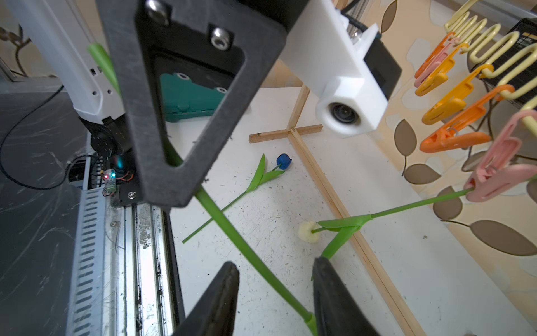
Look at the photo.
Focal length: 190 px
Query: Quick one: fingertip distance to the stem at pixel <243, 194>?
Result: 36.8 cm.
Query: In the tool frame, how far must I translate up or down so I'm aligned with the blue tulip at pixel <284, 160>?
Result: Down 13.6 cm.
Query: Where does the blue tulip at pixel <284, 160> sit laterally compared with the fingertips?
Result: Right 2.9 cm.
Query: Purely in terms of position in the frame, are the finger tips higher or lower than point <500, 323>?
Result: Higher.
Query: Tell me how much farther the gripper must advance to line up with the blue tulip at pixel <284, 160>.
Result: 41.2 cm.
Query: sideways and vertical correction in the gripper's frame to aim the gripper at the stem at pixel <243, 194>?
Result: Left 7.4 cm; down 17.5 cm.
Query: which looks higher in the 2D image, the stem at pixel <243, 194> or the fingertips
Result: The stem at pixel <243, 194>.
